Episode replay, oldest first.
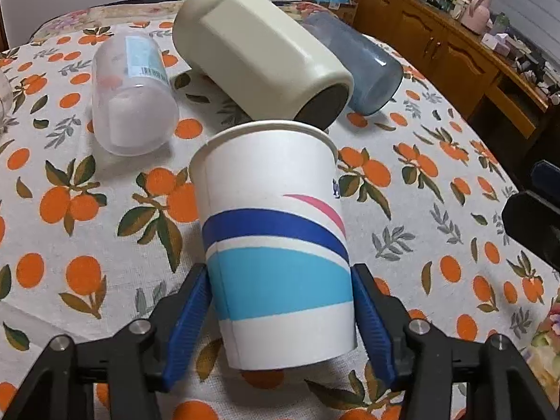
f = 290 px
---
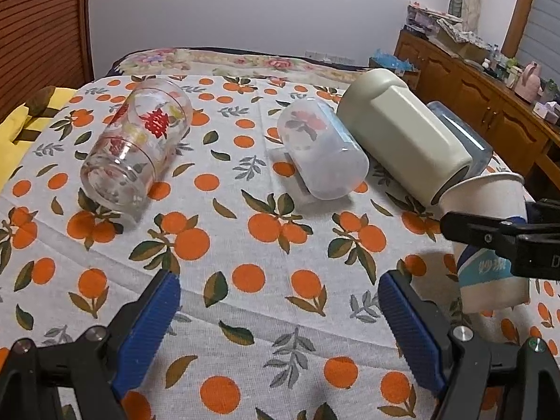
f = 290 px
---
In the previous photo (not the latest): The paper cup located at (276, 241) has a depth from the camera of 91 millimetres.
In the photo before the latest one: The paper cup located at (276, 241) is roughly 52 millimetres across.
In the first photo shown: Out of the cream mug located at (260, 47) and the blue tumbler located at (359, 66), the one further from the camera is the blue tumbler.
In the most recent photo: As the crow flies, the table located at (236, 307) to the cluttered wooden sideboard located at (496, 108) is 1669 millimetres.
